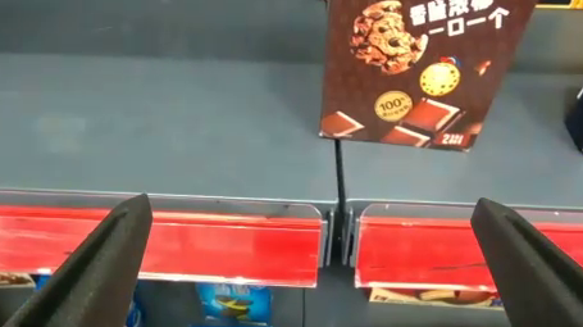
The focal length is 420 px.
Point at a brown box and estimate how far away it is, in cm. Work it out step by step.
Position in the image: (422, 63)
Edge pixels: (325, 66), (505, 72)
Size in the image = sqrt((505 - 325)**2 + (72 - 66)**2) = 180 px
Physical size ~ 8.7 cm
Distance = focal length * physical size / size in the image = 420 * 8.7 / 180 = 20.3 cm
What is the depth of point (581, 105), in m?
0.24
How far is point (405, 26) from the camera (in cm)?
19.3
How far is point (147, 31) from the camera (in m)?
0.34
